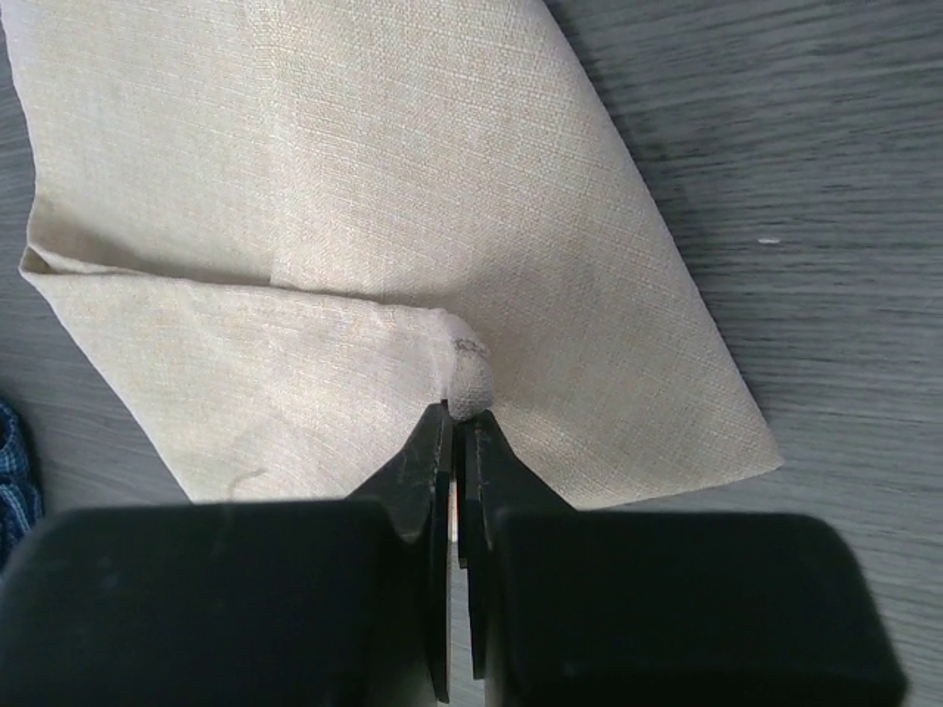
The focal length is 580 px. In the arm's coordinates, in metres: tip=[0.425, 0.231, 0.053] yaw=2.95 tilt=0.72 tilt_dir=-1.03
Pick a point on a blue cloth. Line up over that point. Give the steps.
Blue cloth: pixel (21, 516)
Where the gripper would land: (503, 391)
Offset right in the picture: about 0.032 m (measured in the arm's xy plane; from this camera angle, the point appears left of the landing spot)
Offset up in the picture: about 0.049 m (measured in the arm's xy plane; from this camera angle, the point appears below the landing spot)
Picture right, in the arm's axes = (cos(yaw), sin(yaw)) = (cos(2.95), sin(2.95)) = (-0.982, 0.190)
Picture up, in the arm's axes = (-sin(yaw), cos(yaw)) = (-0.190, -0.982)
Move = offset right * picture right + offset up * picture up = 0.032 * (-0.982, 0.190) + 0.049 * (-0.190, -0.982) = (-0.041, -0.042) m
New position = tip + move = (0.425, 0.231) + (-0.041, -0.042) = (0.384, 0.189) m
Length of the move = sqrt((-0.041)^2 + (-0.042)^2) = 0.059 m
Lined up before moving (within 0.02 m)? 0.059 >= 0.02, so no
